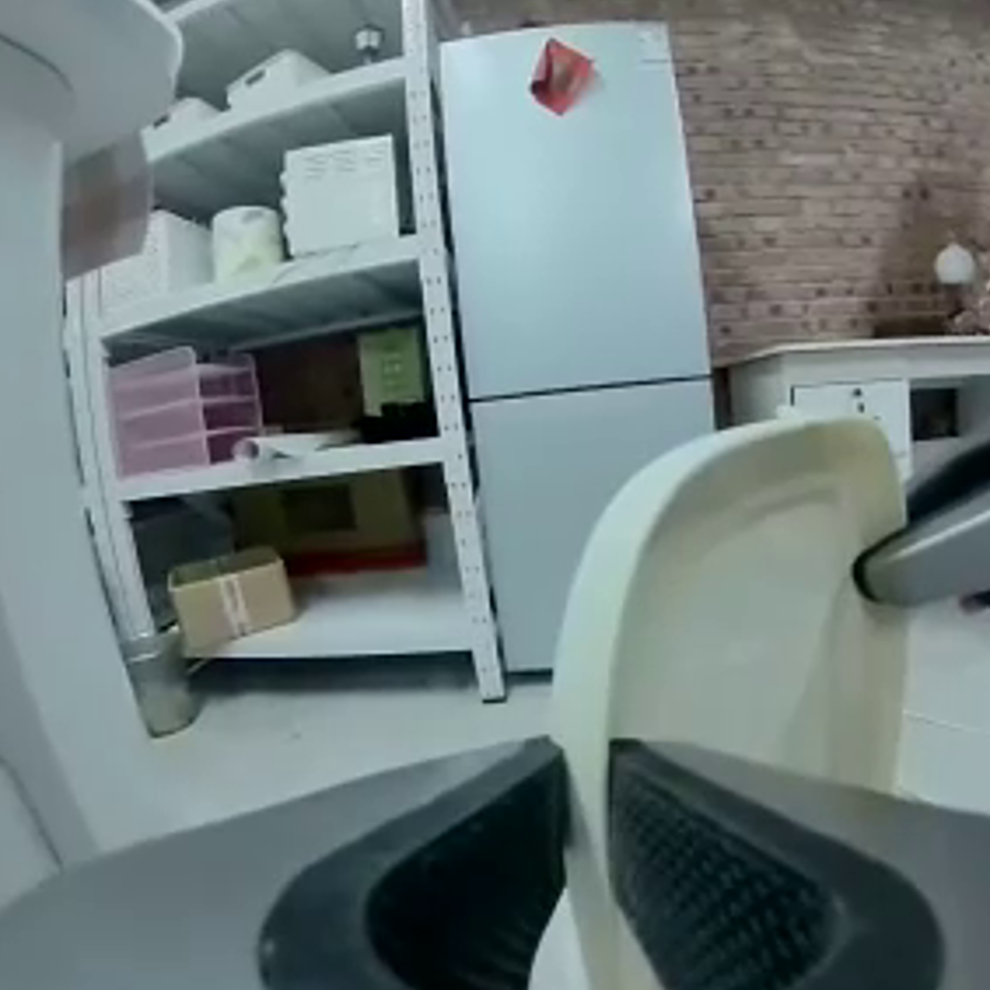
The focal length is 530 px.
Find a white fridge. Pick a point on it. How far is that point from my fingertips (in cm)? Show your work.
Where the fingertips would meet: pixel (611, 719), depth ≈ 11.0 cm
White fridge: pixel (568, 211), depth ≈ 105.7 cm
Ahead = object depth - fingertip depth = 105.7 - 11.0 = 94.7 cm
Right of the fingertips ≈ -2.1 cm
Down from the fingertips ≈ -62.0 cm
Straight-line distance = √(ahead² + right² + down²) = √(94.7² + (-2.1)² + (-62.0)²) = 113.2 cm
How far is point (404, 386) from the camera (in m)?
1.30
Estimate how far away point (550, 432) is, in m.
1.13
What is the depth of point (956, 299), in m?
1.67
